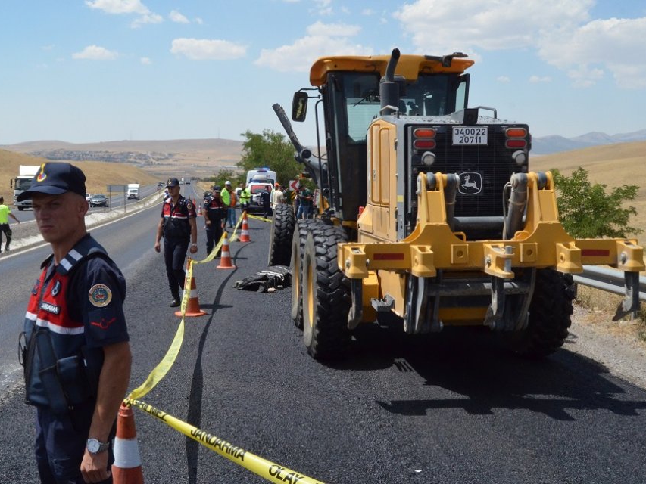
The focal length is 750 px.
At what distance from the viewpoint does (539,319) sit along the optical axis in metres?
7.25

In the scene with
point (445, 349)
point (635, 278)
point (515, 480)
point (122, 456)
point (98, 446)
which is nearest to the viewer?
point (98, 446)

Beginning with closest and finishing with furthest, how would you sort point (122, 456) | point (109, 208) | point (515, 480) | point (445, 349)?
1. point (122, 456)
2. point (515, 480)
3. point (445, 349)
4. point (109, 208)

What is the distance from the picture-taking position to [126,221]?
120ft

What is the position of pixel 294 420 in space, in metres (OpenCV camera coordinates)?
(-0.21, 1.35, 5.67)

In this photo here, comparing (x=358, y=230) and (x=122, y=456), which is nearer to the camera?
(x=122, y=456)

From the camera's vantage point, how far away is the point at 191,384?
21.7ft

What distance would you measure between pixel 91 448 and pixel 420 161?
468 centimetres

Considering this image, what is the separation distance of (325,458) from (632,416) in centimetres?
255

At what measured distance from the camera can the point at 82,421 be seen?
301cm

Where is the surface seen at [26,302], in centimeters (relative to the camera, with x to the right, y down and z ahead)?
(-478, 97, 1182)

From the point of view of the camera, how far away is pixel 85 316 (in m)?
2.83

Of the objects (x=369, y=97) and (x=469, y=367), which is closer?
(x=469, y=367)

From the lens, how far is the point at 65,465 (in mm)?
3007

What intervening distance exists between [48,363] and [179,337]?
352 cm

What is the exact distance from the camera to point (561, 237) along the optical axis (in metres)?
6.39

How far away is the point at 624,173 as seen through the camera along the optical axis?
81199 mm

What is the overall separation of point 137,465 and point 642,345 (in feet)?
21.6

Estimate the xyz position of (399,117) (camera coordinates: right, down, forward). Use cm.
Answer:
(76, -124, 748)

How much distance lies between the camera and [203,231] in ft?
93.4

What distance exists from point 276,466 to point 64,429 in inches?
36.3

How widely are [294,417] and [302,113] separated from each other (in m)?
4.68

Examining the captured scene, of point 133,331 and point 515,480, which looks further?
point 133,331
